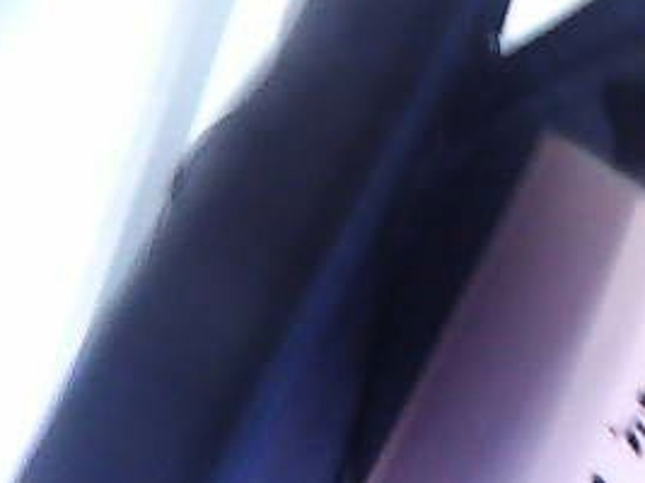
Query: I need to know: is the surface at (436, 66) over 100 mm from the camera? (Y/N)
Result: Y
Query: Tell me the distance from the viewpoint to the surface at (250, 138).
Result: Approximately 232 mm.
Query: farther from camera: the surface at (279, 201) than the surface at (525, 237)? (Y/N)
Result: N
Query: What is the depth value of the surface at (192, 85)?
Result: Estimated at 687 mm.
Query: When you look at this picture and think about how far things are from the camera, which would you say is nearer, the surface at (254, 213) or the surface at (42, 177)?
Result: The surface at (254, 213), by the look of it.
